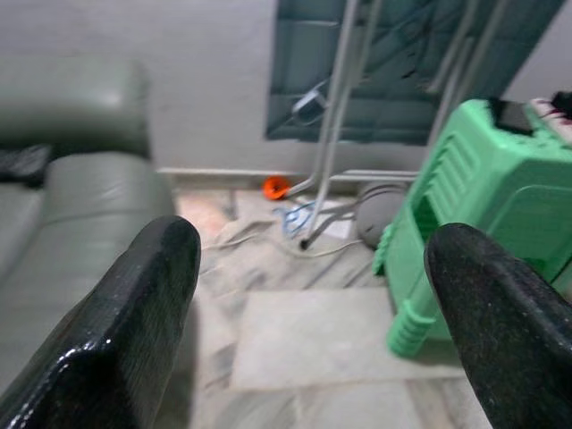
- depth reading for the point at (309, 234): 124 cm
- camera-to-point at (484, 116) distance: 73 cm
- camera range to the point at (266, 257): 119 cm
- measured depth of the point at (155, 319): 7 cm
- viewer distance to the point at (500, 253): 8 cm
